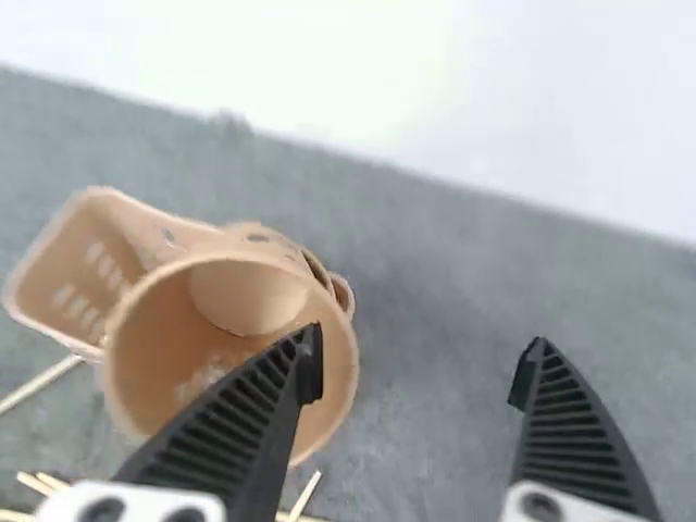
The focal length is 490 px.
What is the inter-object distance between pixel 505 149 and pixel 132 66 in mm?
357

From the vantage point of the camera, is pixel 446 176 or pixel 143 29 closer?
pixel 143 29

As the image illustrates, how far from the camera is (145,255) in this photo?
31.4 cm

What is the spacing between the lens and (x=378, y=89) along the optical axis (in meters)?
0.434

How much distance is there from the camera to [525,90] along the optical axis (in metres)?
0.415

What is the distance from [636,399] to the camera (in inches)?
15.96

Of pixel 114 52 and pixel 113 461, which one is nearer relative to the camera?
pixel 113 461

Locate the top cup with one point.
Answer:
(218, 348)

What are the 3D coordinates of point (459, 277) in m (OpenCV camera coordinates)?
(0.091, 0.015, 0.442)

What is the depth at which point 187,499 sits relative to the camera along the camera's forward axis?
73 millimetres

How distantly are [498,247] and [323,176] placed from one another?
0.182m

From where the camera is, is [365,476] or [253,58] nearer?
[365,476]

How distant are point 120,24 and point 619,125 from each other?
0.438 meters

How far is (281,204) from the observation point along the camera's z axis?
1.498 feet

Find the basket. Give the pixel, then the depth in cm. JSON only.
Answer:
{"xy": [66, 285], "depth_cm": 27.3}

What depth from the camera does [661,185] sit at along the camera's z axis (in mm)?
482

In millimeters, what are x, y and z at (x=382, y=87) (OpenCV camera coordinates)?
(21, -153, 431)

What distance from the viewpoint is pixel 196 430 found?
0.090 metres

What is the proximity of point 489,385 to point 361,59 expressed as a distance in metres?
0.288
